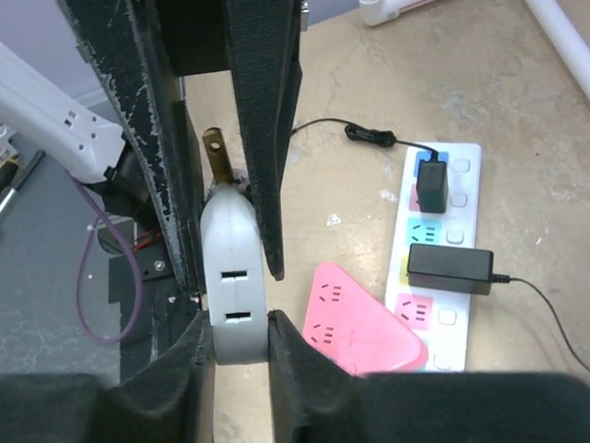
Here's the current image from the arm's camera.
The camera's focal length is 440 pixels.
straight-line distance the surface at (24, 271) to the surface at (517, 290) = 65 centimetres.
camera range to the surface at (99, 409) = 4 centimetres.
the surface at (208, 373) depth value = 10 centimetres.
